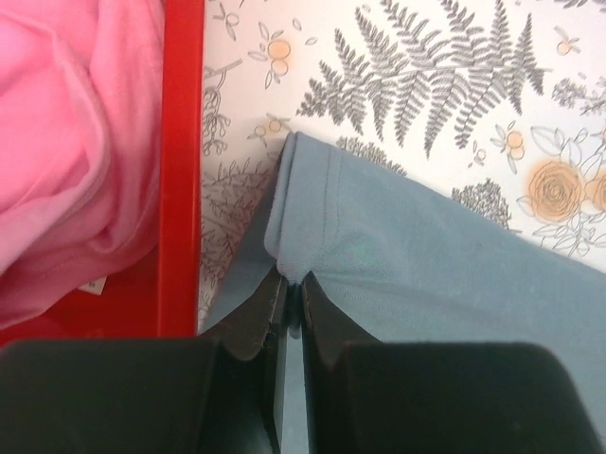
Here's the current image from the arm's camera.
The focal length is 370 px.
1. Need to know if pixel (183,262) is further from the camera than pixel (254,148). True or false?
False.
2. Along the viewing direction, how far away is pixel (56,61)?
Roughly 5.3 in.
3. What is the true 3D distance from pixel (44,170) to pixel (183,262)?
Roughly 3.1 in.
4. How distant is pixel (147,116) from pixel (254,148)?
Roughly 2.7 in.
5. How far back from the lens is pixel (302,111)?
Roughly 8.4 in.
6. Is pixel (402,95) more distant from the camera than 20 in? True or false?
False.
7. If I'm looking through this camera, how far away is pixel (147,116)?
Roughly 6.0 in.
